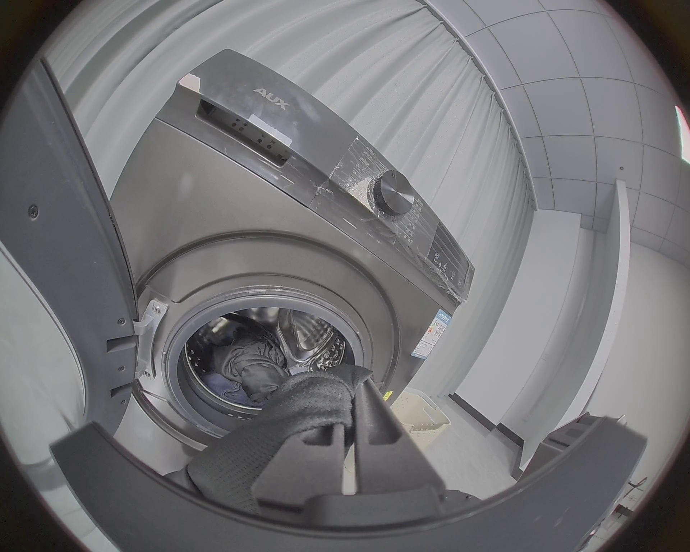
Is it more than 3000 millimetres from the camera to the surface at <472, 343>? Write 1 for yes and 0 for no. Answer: 0
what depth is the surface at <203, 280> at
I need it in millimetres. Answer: 182 millimetres
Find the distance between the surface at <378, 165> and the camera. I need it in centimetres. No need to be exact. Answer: 22 centimetres
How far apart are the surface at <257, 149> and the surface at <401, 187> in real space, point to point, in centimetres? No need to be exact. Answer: 18 centimetres
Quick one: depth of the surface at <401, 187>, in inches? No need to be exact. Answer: 9 inches
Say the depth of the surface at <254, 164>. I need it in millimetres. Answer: 163 millimetres
